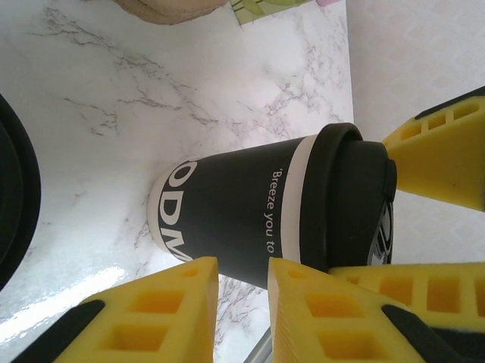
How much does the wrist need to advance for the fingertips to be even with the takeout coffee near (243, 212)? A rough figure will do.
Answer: 3 centimeters.
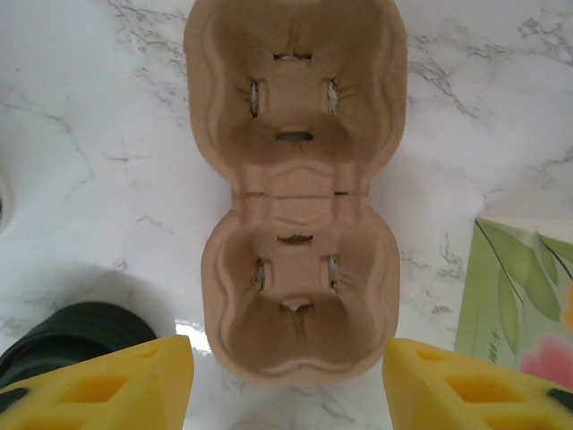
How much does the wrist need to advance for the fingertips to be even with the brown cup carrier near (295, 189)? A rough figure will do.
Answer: 10 centimeters.
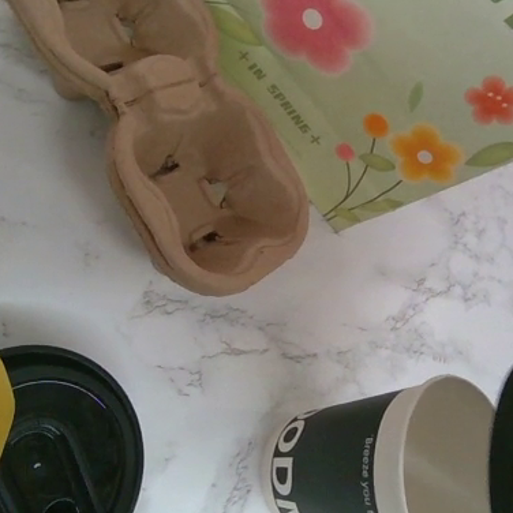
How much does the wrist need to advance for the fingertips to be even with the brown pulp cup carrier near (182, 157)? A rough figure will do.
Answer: 22 centimeters.
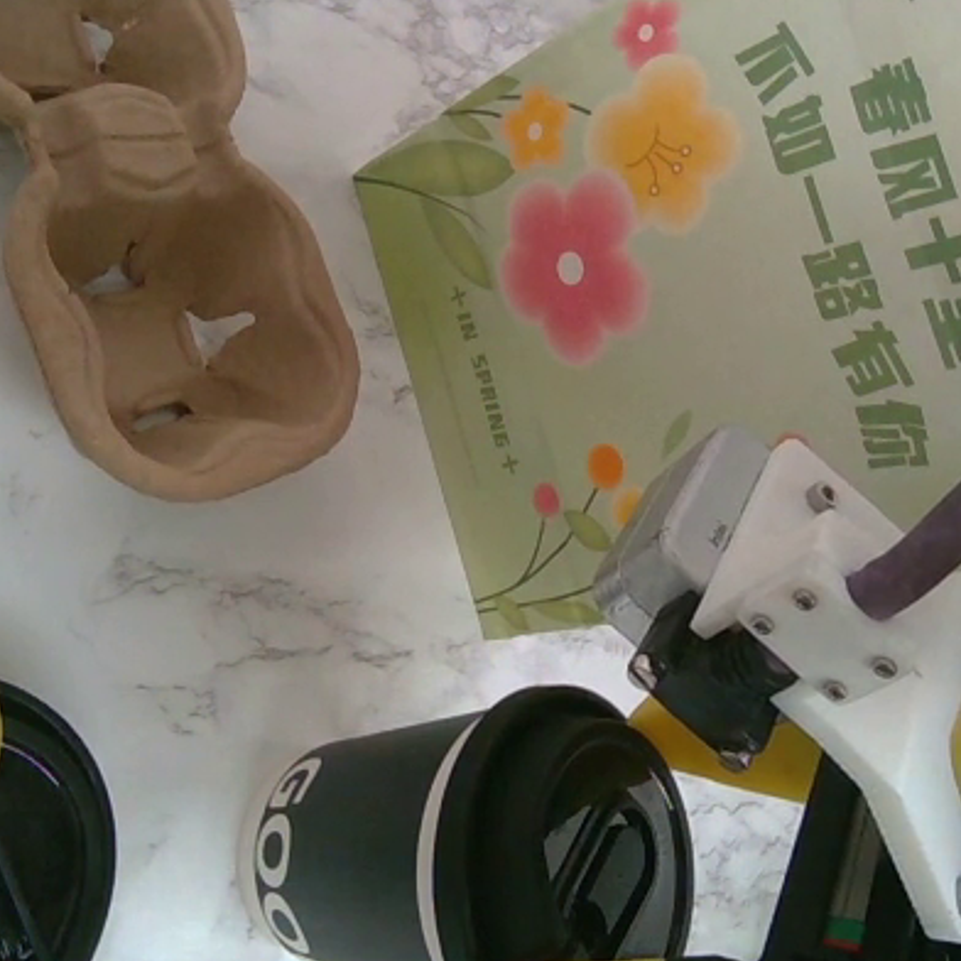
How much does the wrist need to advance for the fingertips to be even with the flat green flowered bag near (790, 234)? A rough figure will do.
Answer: 21 centimeters.
